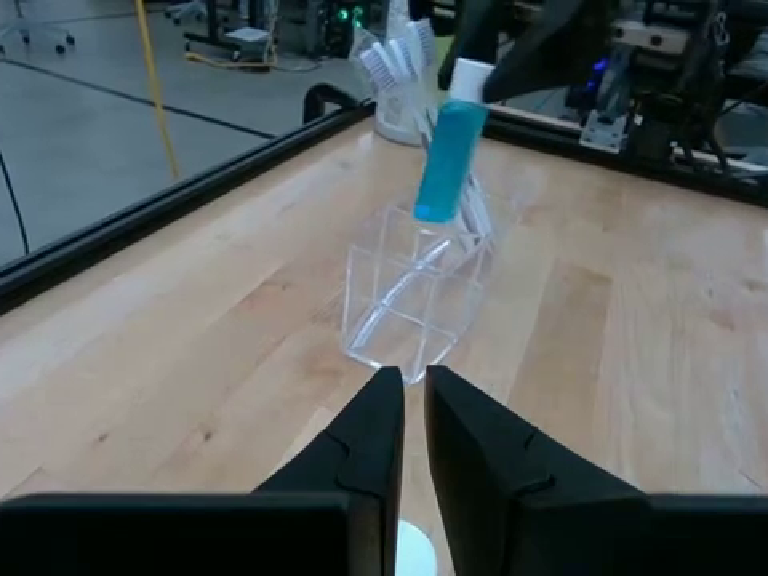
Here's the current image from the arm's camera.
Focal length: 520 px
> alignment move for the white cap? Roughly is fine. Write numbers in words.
Forty-six millimetres right, then seventy millimetres up.
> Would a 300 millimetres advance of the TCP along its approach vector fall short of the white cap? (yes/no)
No.
